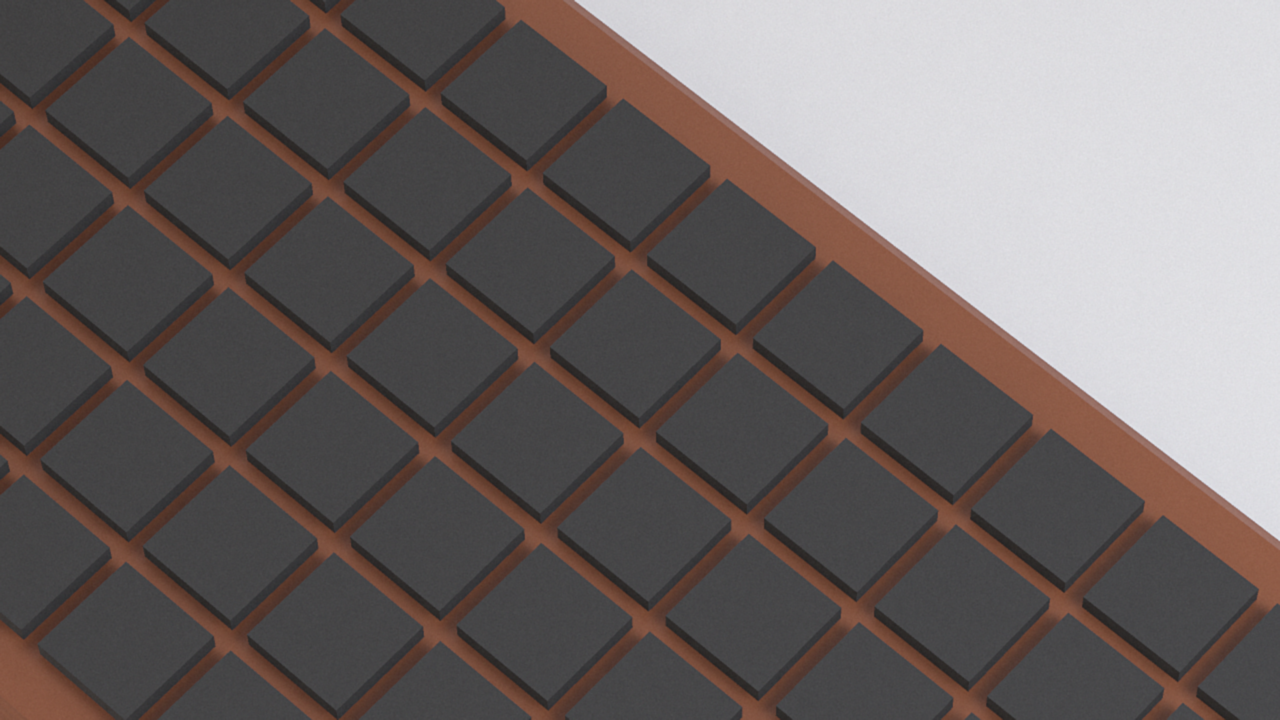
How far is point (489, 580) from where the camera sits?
66.3 cm

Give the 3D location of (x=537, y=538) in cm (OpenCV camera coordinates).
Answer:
(-1.3, 2.3, 66.6)

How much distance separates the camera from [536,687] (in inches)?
25.69

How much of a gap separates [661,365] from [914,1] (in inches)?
3.10

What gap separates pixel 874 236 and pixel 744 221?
0.059ft

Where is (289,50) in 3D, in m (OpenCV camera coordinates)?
(-0.048, -0.043, 0.703)

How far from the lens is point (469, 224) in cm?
68.9

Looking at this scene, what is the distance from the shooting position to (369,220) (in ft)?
2.264

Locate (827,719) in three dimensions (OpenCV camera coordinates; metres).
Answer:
(0.024, 0.046, 0.650)

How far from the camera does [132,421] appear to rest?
0.672 meters

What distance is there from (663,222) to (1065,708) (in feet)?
0.294

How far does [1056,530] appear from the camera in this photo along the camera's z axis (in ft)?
2.173

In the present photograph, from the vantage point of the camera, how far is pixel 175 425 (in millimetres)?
672

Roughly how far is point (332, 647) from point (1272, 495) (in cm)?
12.8

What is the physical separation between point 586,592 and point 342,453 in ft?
0.125

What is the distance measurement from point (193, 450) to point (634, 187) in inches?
2.76

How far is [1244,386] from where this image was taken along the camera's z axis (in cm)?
69.2

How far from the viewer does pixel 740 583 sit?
0.659 metres
